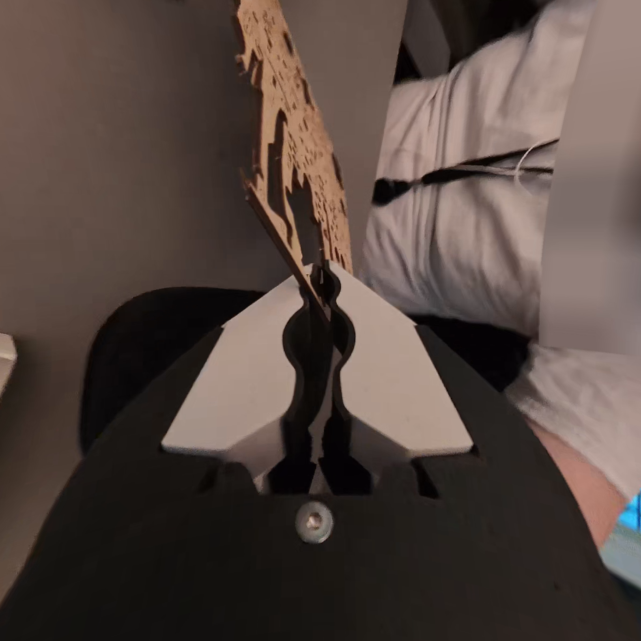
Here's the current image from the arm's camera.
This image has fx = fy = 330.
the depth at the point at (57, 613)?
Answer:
46 mm.
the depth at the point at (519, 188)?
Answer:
321 mm.
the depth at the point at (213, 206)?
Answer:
204 mm.
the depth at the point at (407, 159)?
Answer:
378 mm.
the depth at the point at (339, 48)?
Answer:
240 mm.
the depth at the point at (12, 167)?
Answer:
138 mm.
